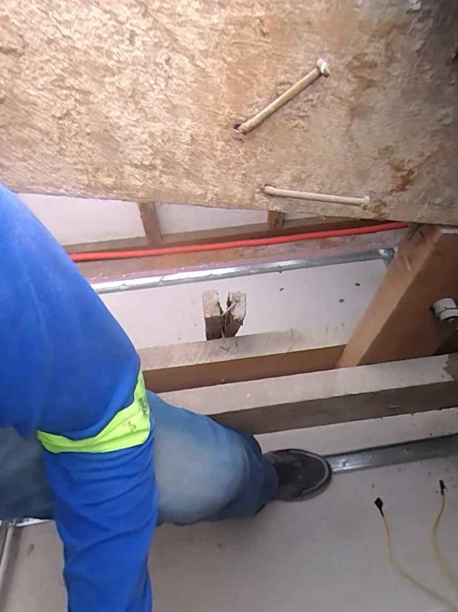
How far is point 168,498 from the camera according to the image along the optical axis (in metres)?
0.38

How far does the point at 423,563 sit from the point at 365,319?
0.65 m

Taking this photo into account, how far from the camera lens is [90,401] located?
0.915 ft

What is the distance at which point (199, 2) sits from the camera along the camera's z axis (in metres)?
0.19

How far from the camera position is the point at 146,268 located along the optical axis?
4.337 feet

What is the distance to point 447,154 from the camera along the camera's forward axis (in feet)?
0.90

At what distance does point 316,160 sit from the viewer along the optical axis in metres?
0.26

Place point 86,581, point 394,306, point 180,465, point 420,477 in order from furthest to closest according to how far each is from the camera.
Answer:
1. point 420,477
2. point 394,306
3. point 180,465
4. point 86,581

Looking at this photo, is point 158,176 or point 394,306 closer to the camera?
point 158,176

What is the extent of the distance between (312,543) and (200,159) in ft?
2.90

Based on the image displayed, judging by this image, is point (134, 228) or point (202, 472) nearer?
point (202, 472)

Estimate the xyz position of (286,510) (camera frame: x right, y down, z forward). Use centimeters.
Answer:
(13.6, 48.2, 87.4)

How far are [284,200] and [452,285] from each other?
25.2cm

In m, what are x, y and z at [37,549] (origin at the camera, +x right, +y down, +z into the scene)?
(-0.432, 0.547, 0.834)

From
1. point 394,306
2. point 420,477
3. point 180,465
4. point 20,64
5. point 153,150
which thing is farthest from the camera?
point 420,477

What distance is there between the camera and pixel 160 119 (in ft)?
0.74

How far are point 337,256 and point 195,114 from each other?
125.8cm

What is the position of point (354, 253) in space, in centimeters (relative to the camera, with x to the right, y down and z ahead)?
(47.0, -19.8, 138.7)

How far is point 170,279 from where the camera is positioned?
1.34m

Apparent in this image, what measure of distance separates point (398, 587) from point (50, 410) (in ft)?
2.87

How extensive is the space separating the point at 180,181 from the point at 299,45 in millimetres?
108

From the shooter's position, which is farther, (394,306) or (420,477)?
(420,477)

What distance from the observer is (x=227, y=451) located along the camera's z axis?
42.1 centimetres
